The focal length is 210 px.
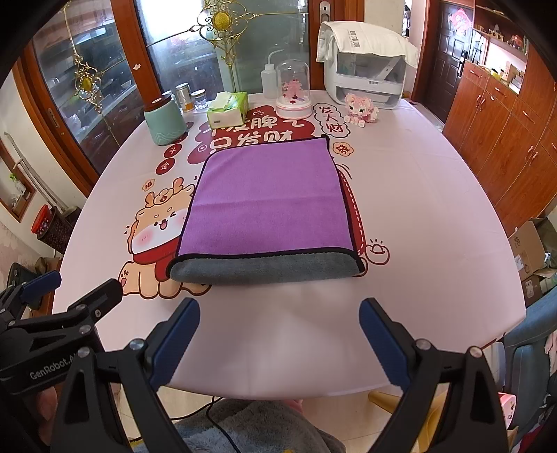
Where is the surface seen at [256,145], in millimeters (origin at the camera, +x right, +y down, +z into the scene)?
(-55, -222, 466)

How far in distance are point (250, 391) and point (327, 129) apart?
1.908ft

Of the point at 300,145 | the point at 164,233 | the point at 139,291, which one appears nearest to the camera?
the point at 139,291

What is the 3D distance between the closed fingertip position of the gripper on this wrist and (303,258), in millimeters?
169

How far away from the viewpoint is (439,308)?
25.4 cm

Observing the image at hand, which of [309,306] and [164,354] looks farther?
[309,306]

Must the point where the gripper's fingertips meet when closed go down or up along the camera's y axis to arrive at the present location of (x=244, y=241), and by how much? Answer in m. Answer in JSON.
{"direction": "up", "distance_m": 0.033}

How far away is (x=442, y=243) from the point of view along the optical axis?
0.31 meters

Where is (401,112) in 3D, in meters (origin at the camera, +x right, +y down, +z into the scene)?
(0.433, -0.452, 0.565)

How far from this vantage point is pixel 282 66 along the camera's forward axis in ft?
1.38

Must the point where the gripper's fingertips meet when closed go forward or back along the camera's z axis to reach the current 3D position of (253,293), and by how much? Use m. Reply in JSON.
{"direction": "forward", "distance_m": 0.165}

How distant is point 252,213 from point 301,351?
231mm

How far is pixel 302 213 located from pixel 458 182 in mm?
432

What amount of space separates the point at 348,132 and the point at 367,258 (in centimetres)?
35.6

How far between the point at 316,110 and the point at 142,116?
190.9 cm

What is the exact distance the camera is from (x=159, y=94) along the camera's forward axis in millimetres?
611

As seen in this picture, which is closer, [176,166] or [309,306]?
[309,306]

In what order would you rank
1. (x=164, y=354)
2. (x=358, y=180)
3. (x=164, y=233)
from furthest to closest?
(x=358, y=180), (x=164, y=233), (x=164, y=354)

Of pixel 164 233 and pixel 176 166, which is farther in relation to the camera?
pixel 176 166

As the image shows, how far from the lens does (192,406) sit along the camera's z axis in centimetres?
76.7

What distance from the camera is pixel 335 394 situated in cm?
21.6

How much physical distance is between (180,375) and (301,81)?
68.3 centimetres

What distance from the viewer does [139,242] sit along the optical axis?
1.157ft

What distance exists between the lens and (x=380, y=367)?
0.23 m

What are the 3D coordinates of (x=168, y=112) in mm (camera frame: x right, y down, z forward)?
(-305, -350, 452)

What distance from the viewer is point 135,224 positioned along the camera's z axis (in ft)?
1.24

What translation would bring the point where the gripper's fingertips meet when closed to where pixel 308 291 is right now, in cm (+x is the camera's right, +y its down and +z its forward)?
(3.9, 3.6, 16.2)
